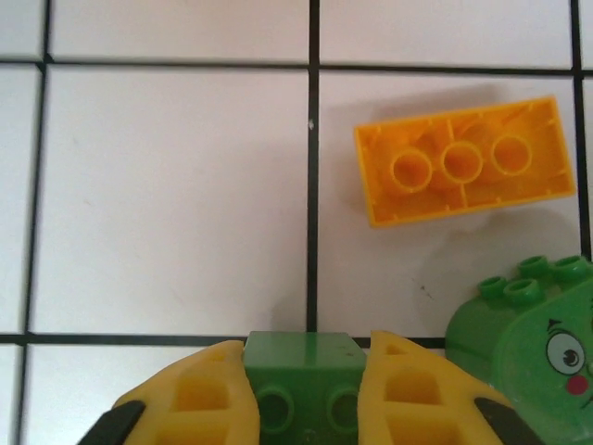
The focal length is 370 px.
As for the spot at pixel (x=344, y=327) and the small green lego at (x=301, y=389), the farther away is the spot at pixel (x=344, y=327).
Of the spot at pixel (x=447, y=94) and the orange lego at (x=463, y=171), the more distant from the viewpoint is the spot at pixel (x=447, y=94).
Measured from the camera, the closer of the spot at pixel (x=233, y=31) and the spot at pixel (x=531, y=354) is the spot at pixel (x=531, y=354).
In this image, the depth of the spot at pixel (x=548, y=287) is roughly 10.6 cm.
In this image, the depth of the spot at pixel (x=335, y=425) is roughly 6.4 cm.
